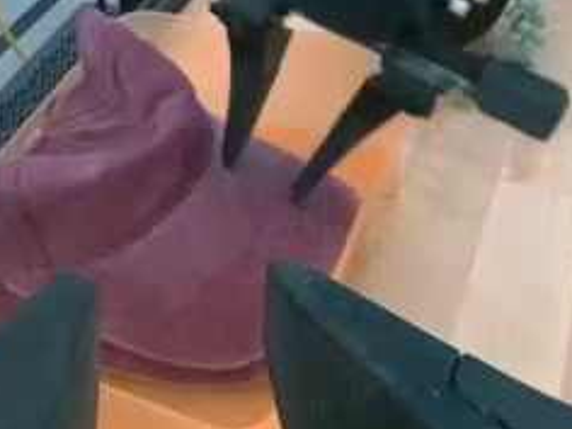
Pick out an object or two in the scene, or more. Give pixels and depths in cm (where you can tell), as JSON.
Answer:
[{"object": "orange tray", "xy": [166, 415], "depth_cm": 29.1}, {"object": "maroon hat", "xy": [95, 209]}]

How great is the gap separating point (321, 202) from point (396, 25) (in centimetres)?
11.0

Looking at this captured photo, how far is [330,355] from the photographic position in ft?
0.279

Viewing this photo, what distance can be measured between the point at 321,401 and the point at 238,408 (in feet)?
0.928

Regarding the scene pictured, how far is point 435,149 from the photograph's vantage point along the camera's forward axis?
484 millimetres

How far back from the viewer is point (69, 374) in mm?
73

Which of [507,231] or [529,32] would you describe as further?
[529,32]

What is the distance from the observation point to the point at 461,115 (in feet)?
1.660

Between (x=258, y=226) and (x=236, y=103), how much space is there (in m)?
0.056

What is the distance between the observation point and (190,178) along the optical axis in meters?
0.348

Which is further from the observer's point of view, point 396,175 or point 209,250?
point 396,175

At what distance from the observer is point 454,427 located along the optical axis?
6.7 cm

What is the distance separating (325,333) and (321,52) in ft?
1.224

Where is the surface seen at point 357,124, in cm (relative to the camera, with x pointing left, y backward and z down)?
(-2.8, -34.1, -3.8)

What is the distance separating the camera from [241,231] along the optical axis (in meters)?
0.352

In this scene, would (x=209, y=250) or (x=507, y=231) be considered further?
(x=507, y=231)

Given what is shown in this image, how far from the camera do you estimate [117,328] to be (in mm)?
341

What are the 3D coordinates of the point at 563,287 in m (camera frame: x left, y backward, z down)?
(-0.127, -0.413, 0.033)
